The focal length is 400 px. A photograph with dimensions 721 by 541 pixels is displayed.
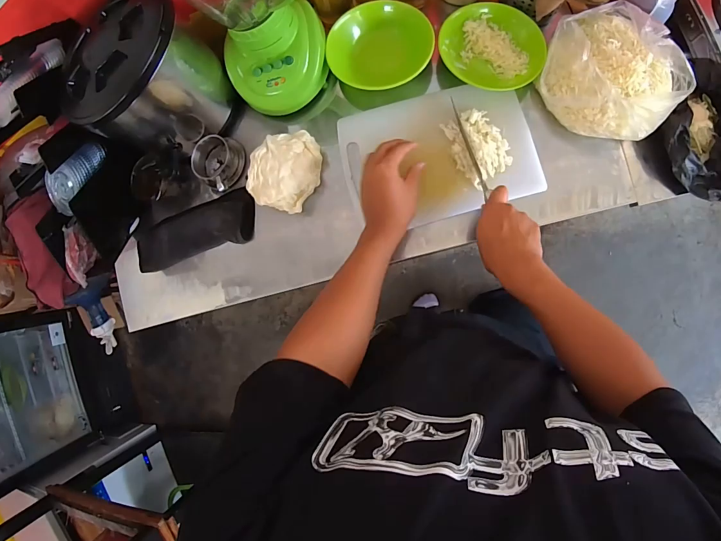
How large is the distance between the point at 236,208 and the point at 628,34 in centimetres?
71.4

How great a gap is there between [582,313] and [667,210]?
1.270 metres

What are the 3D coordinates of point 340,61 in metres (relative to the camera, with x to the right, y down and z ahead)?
(-0.048, -0.338, 0.586)

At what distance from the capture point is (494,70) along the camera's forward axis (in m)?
0.565

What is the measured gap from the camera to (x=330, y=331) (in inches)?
17.18

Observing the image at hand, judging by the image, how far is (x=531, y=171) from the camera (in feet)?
1.853

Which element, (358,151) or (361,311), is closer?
(361,311)

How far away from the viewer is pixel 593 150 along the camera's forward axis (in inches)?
22.72

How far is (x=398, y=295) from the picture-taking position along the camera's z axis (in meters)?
1.346

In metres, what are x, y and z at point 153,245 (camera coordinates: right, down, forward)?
(-0.391, -0.041, 0.666)

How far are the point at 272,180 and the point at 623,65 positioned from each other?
0.557 metres

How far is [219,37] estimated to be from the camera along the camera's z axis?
0.545 metres

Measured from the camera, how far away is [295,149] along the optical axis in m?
0.590

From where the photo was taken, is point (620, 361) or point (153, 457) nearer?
point (620, 361)

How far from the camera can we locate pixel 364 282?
0.484 m

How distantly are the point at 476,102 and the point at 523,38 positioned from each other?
0.469ft

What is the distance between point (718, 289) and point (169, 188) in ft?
6.211

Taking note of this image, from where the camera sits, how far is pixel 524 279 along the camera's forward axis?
0.445 meters

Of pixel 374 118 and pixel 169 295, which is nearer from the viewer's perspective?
pixel 374 118

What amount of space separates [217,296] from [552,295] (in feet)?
1.744

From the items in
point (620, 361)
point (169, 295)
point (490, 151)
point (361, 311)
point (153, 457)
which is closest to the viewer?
point (620, 361)

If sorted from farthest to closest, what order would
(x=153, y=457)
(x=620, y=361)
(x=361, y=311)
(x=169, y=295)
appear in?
1. (x=153, y=457)
2. (x=169, y=295)
3. (x=361, y=311)
4. (x=620, y=361)

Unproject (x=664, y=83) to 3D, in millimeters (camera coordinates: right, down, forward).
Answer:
(455, -297, 425)
